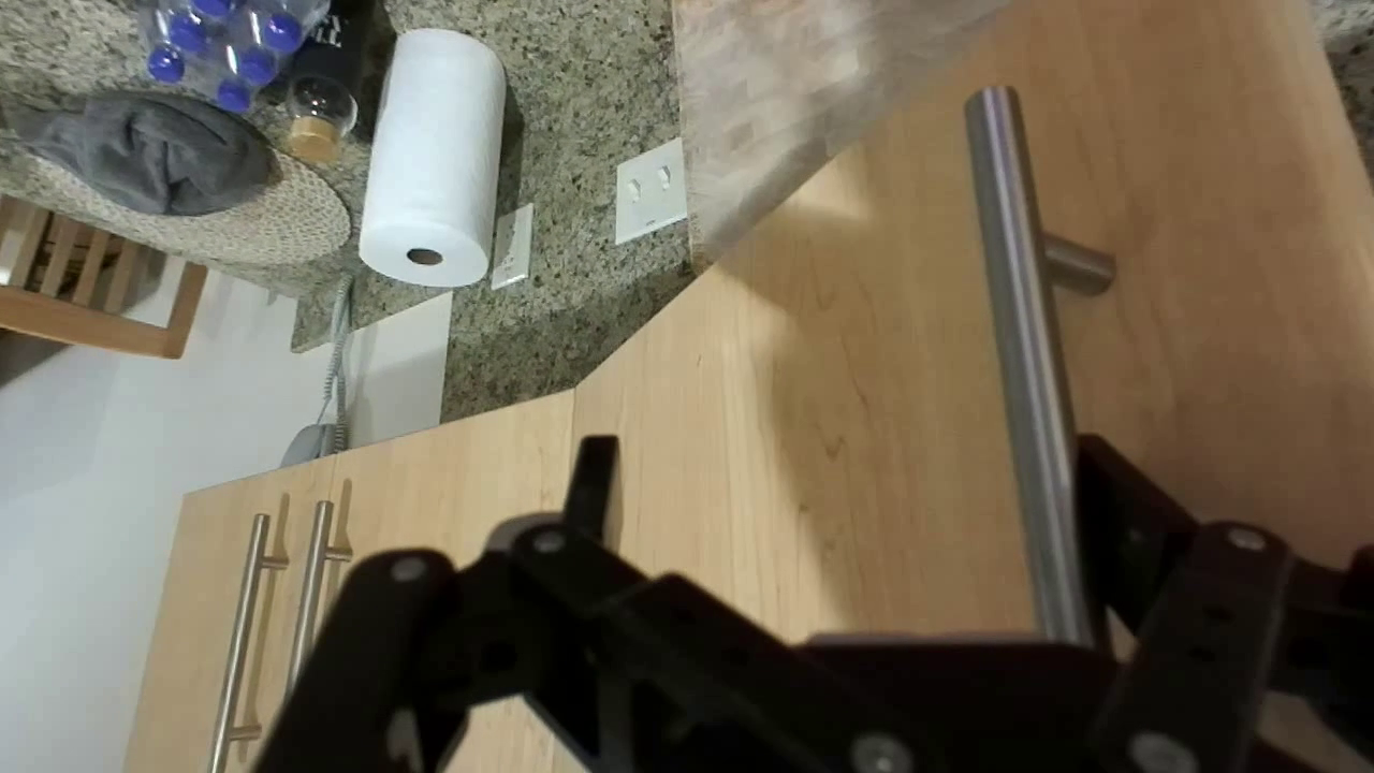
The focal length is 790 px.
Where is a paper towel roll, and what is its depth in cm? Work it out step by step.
Location: (436, 141)
Edges: (373, 149), (497, 165)
Apparent size = √((497 - 373)² + (165 - 149)²) = 125 px
Physical size ≈ 14.6 cm
Depth = focal length · physical size / apparent size = 790 · 14.6 / 125 = 92.3 cm
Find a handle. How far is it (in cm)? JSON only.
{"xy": [260, 562], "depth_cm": 63.2}
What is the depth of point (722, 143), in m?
0.844
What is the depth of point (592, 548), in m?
0.112
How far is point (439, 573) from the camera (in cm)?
10.5
